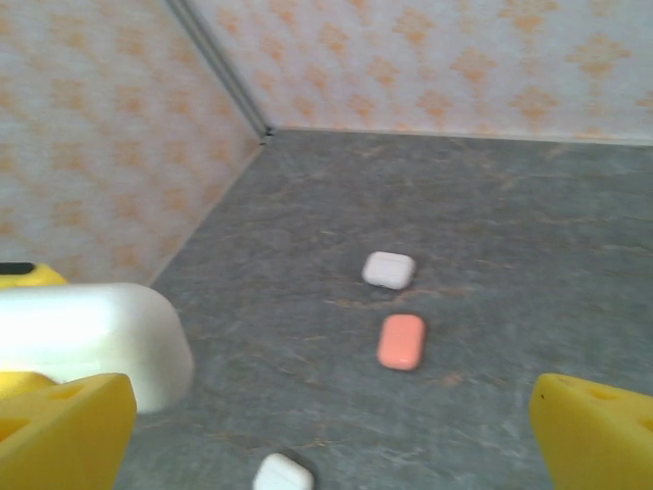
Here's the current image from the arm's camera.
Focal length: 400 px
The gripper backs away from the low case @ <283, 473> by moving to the right.
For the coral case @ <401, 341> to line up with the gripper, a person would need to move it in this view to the left.
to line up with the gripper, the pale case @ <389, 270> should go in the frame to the left.
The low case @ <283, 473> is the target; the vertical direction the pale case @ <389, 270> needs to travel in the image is down.
